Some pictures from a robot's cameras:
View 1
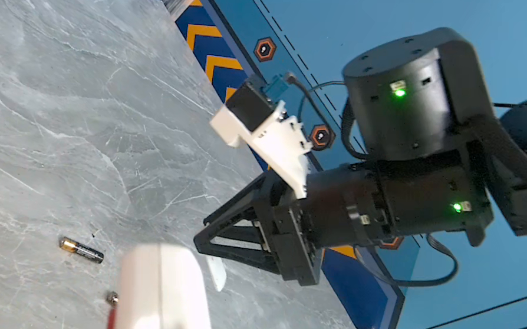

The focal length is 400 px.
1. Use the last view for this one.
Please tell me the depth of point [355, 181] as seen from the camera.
0.321 meters
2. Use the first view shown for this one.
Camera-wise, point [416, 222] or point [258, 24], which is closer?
Point [416, 222]
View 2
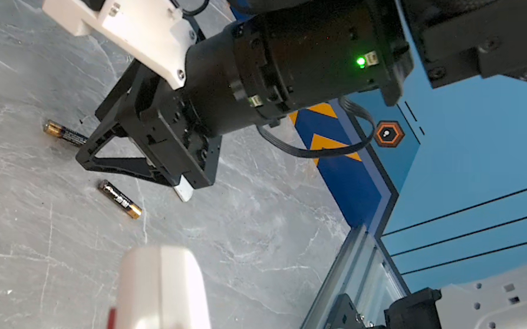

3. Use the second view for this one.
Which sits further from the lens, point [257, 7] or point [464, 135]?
Point [464, 135]
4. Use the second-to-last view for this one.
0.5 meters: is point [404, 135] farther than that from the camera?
Nope
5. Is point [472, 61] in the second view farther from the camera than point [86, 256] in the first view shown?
Nope
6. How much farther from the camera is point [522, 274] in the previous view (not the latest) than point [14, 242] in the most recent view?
0.479 meters
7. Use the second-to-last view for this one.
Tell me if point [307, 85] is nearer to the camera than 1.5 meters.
Yep
